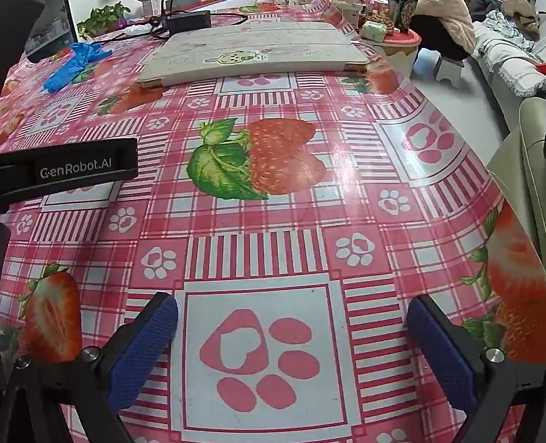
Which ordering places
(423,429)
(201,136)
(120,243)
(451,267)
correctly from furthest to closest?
(201,136) → (120,243) → (451,267) → (423,429)

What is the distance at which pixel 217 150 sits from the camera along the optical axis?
175mm

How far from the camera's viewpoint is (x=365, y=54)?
0.274m

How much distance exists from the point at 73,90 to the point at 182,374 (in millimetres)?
383

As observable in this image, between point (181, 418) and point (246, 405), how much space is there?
0.092 ft

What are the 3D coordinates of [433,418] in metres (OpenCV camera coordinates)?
(0.063, 0.081, 0.077)

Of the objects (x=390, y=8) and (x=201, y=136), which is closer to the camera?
(x=201, y=136)

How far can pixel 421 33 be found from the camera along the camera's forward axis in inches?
48.09

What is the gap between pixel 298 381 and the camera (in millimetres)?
95

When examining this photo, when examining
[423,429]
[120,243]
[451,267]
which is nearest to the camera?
[423,429]

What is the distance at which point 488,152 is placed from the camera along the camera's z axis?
40.21 inches

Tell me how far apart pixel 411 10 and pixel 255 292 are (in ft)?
5.043

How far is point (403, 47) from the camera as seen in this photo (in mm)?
965

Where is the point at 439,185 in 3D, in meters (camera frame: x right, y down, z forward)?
(0.099, -0.021, 0.143)

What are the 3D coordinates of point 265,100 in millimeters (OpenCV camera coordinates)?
(-7, -99, 213)

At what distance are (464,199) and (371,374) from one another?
105 millimetres

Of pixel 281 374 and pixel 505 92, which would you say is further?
pixel 505 92

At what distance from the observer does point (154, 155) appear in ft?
0.576

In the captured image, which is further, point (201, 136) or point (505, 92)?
point (505, 92)

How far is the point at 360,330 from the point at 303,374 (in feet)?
0.098

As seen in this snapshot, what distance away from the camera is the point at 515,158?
0.507 meters

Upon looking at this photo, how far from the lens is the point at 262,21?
388 millimetres

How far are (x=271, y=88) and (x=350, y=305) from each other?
195 millimetres
